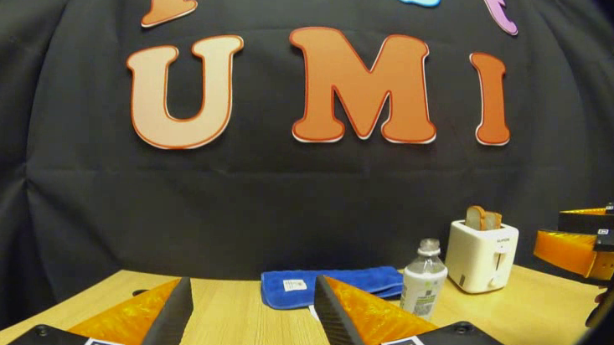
Input: Guess how far point [118, 138] is from the lens. No need to be exact.
Output: About 55cm.
Input: What depth does the camera see point [261, 290] at? No need to be exact.
Output: About 59cm.
Input: Depth of point [119, 242] from the viewer? No need to be exact.
Output: About 56cm.
Input: Along the viewing direction, how far away is point [126, 239]? No need to be exact.
Output: About 57cm.
Input: please estimate depth for point [112, 234]
No need to be exact.
Output: About 56cm.
Input: What is the distance between point [112, 234] and point [54, 160], measured point to point? No need to be exact.
Output: About 29cm.
